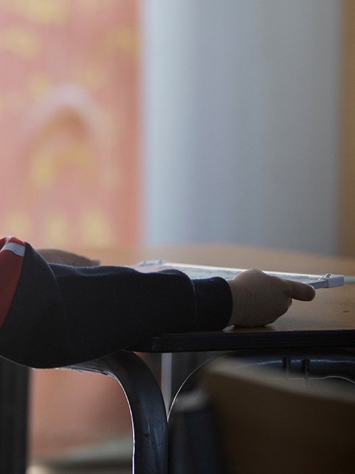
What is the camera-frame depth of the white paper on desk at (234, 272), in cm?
550.7
